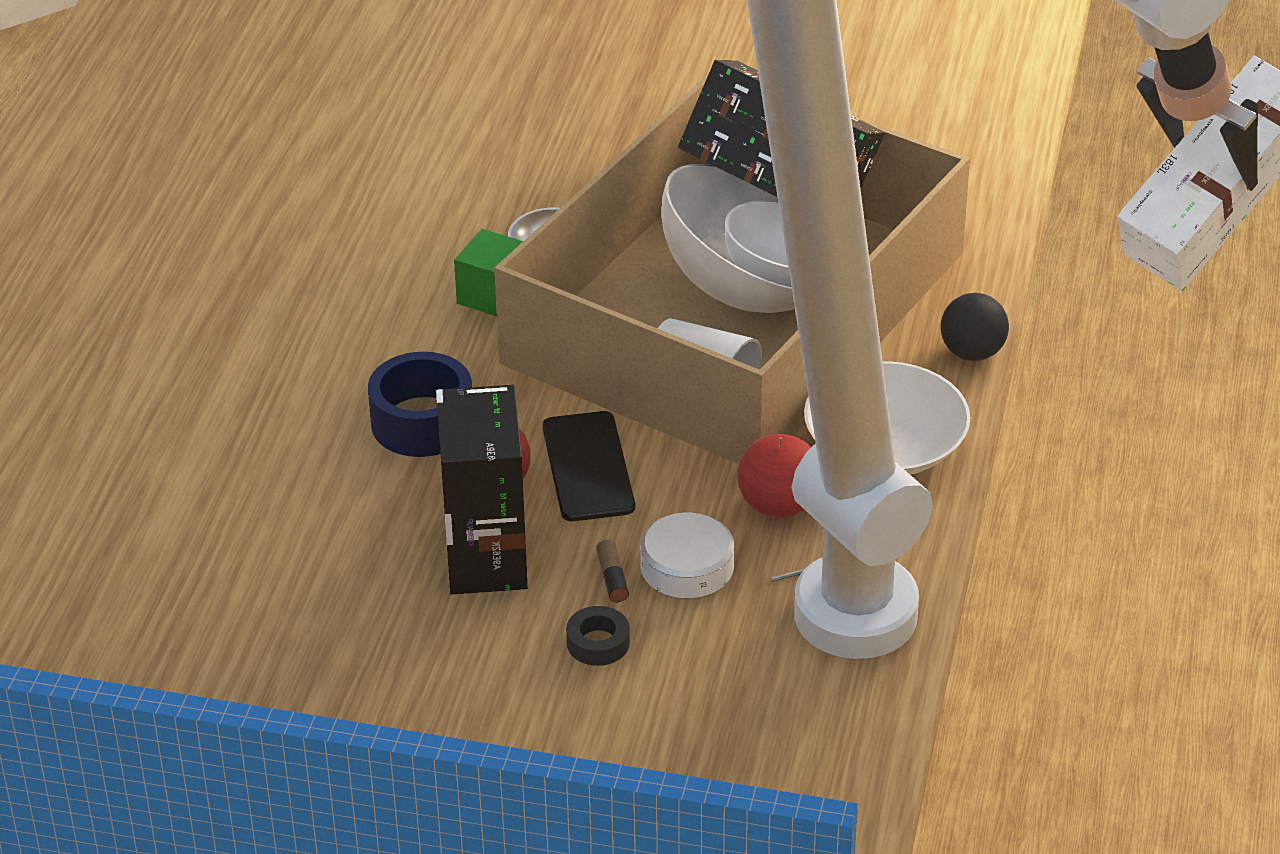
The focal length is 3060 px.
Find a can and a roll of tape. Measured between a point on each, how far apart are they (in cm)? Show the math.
Can: at (687, 555), depth ≈ 274.9 cm
Roll of tape: at (595, 623), depth ≈ 272.2 cm
Offset in the image plane ≈ 10.1 cm
Depth offset = 274.9 - 272.2 = 2.7 cm
Total distance = √(offset in the image plane² + depth offset²) = √(10.1² + 2.7²) = 10.5 cm
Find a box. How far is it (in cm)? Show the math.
Position in the image: (482, 489)
Opposite edges: (476, 387), (490, 591)
Size in pixels = √((490 - 476)² + (591 - 387)²) = 204 px
Real size ≈ 18.7 cm
Depth = focal length · real size / size in pixels = 3060 · 18.7 / 204 = 280.5 cm
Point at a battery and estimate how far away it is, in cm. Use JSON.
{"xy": [612, 571], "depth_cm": 275.9}
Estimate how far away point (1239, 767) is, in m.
3.794
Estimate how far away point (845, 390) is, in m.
2.499
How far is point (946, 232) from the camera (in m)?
3.075
